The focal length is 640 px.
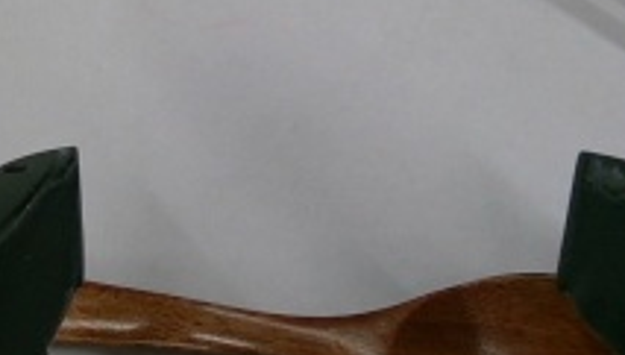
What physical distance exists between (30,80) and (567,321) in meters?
0.128

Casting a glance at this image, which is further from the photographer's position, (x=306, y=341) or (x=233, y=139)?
(x=233, y=139)

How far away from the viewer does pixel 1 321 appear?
0.065 m

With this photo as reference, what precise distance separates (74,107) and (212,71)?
0.113 ft

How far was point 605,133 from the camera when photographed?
15.6 cm

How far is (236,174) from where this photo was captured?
0.141 m

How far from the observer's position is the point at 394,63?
163mm

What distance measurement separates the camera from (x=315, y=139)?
0.486 ft

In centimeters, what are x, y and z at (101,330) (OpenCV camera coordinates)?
(-3.8, 2.7, 11.2)

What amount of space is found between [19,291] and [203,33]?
0.351 ft

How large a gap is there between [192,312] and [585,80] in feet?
0.375

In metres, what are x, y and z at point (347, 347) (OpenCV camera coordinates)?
(0.006, 0.029, 0.112)

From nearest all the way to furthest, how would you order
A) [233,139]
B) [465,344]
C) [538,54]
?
[465,344] → [233,139] → [538,54]

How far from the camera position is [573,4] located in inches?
7.09

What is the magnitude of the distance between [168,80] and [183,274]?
0.170 ft

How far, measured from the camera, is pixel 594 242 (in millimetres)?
91

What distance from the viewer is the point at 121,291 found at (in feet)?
0.379

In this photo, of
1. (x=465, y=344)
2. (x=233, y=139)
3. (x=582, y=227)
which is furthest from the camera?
(x=233, y=139)

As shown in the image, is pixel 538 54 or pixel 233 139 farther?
pixel 538 54

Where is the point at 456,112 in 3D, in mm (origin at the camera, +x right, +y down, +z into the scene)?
(34, -16, 156)

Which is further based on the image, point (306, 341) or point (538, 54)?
point (538, 54)

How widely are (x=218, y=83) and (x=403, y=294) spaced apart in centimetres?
6.6

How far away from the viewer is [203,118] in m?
0.148
